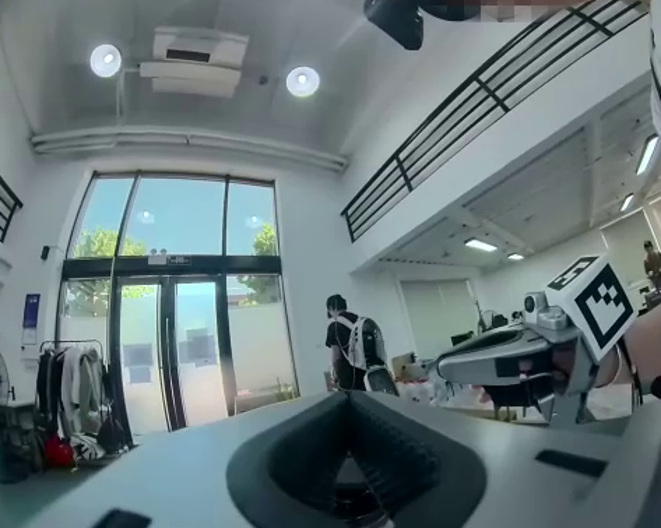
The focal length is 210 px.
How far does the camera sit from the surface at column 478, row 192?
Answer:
2.53 m.
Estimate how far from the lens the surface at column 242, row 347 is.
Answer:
3.38 m.
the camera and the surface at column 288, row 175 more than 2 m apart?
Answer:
Yes.
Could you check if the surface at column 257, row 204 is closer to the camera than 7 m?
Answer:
Yes.
